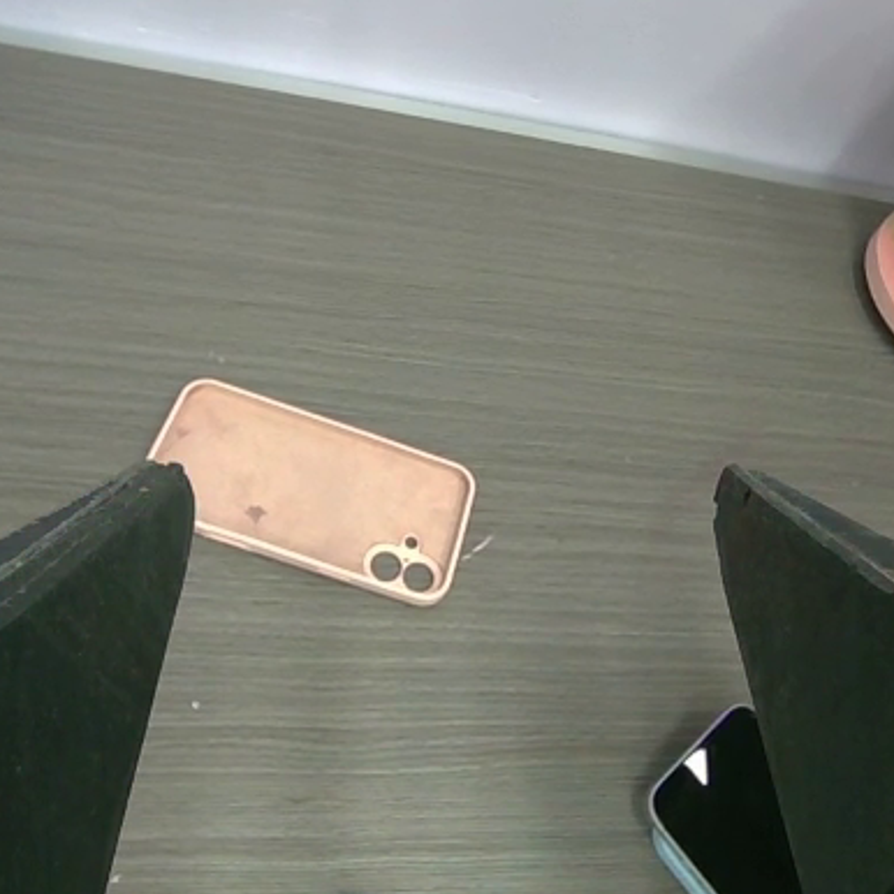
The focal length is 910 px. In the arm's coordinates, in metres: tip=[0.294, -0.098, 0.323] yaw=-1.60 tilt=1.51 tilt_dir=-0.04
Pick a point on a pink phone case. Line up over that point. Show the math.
Pink phone case: at (297, 487)
Where the gripper would land: (279, 830)
Offset right in the image ≈ -0.010 m
Offset up in the image ≈ 0.161 m
Image right, in the arm's axes = (cos(yaw), sin(yaw)) = (cos(-1.60), sin(-1.60)) = (-0.029, -1.000)
Image up, in the arm's axes = (-sin(yaw), cos(yaw)) = (1.000, -0.029)
Move = offset right · image right + offset up · image up = -0.010 · (-0.029, -1.000) + 0.161 · (1.000, -0.029) = (0.161, 0.005) m
New position = tip + move = (0.294, -0.098) + (0.161, 0.005) = (0.455, -0.093) m
Length of the move = √(0.161² + 0.005²) = 0.161 m
Lined up before the move (within 0.02 m)? 0.161 ≥ 0.02, so no
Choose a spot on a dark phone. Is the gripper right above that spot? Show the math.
Dark phone: at (714, 804)
Where the gripper would land: (279, 830)
Offset right in the image ≈ 0.193 m
Offset up in the image ≈ 0.015 m
Image right, in the arm's axes = (cos(yaw), sin(yaw)) = (cos(-1.60), sin(-1.60)) = (-0.029, -1.000)
Image up, in the arm's axes = (-sin(yaw), cos(yaw)) = (1.000, -0.029)
Move = offset right · image right + offset up · image up = 0.193 · (-0.029, -1.000) + 0.015 · (1.000, -0.029) = (0.009, -0.193) m
New position = tip + move = (0.294, -0.098) + (0.009, -0.193) = (0.303, -0.291) m
Length of the move = √(0.009² + (-0.193)²) = 0.193 m
Lined up (within 0.02 m)? 0.193 ≥ 0.02, so no
